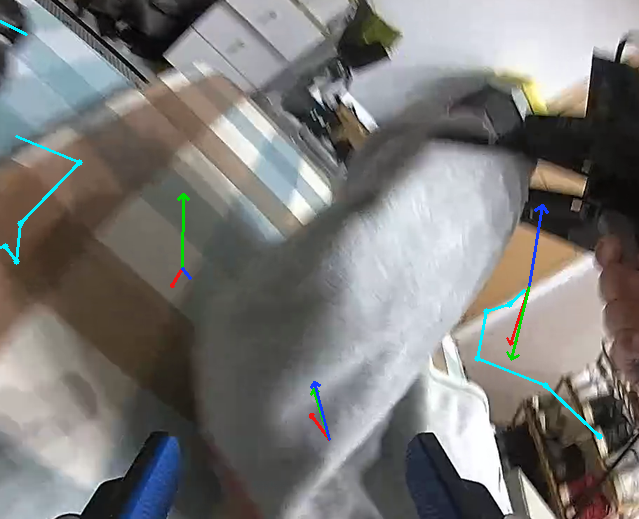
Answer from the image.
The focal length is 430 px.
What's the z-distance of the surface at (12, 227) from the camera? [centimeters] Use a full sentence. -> In camera coordinates, the surface at (12, 227) has a depth of 14.3 cm.
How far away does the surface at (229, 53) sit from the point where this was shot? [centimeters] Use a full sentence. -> The depth at the surface at (229, 53) is 118.3 cm.
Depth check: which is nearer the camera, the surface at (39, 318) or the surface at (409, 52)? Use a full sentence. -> In the comparison between the surface at (39, 318) and the surface at (409, 52), the closer to the camera is the surface at (39, 318).
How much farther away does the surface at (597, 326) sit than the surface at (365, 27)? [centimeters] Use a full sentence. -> Along the optical axis, the surface at (597, 326) is offset behind the surface at (365, 27) by 49.0 cm.
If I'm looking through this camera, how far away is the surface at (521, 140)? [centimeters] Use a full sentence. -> The z-distance from the camera to the surface at (521, 140) is 19.0 cm.
